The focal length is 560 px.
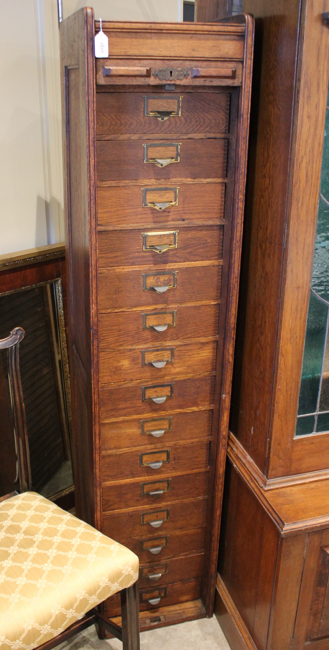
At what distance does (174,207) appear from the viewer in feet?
4.72

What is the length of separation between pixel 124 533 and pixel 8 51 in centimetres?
153

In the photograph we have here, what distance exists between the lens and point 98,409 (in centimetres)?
154

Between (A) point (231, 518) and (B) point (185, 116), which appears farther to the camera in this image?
(A) point (231, 518)

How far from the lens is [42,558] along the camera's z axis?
1383 millimetres

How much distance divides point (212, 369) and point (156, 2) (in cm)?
143

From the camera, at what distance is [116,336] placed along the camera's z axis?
4.95ft

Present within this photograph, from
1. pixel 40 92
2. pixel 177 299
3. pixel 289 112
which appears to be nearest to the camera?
pixel 289 112

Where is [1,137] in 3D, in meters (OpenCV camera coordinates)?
(-0.51, -0.59, 1.74)

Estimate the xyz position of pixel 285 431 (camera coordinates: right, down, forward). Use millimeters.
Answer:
(331, 291, 1518)

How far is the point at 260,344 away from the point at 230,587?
868 mm

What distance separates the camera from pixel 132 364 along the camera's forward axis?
1.55 meters

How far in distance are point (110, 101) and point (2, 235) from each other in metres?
0.70

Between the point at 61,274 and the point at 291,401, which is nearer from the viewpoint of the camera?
the point at 291,401

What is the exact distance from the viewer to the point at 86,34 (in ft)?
3.95

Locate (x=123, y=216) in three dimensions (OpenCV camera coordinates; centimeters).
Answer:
(-10, -27, 141)

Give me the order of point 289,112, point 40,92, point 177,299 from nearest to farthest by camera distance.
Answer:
point 289,112 → point 177,299 → point 40,92

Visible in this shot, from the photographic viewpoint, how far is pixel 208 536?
72.1 inches

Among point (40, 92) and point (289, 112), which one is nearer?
point (289, 112)

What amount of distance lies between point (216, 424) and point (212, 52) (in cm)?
102

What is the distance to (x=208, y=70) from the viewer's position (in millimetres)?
1311

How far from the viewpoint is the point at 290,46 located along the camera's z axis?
126 centimetres

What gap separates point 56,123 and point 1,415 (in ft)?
3.26
